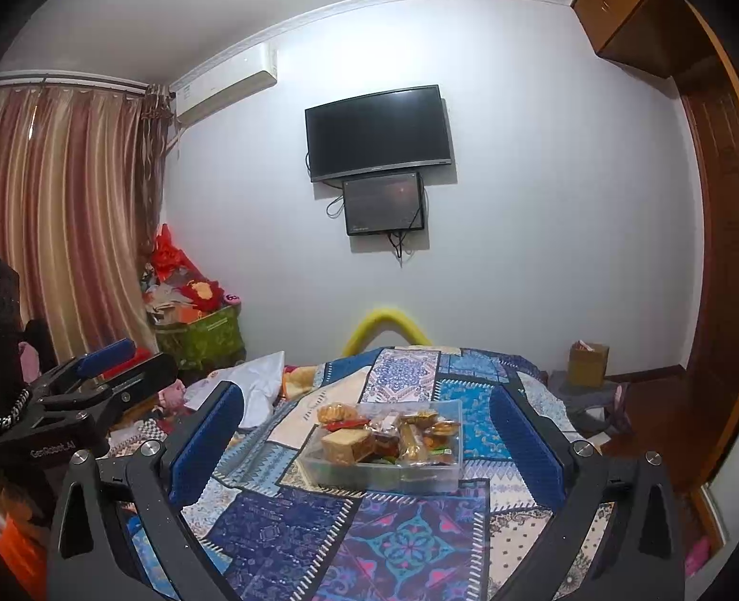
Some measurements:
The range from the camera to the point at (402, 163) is 1.30 meters.
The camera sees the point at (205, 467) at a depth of 0.08 meters.
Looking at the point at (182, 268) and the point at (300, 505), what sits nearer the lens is the point at (300, 505).
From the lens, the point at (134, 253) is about 1.54 meters away.
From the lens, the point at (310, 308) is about 1.71 meters away.
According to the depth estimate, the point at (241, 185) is 1.63 meters from the camera.
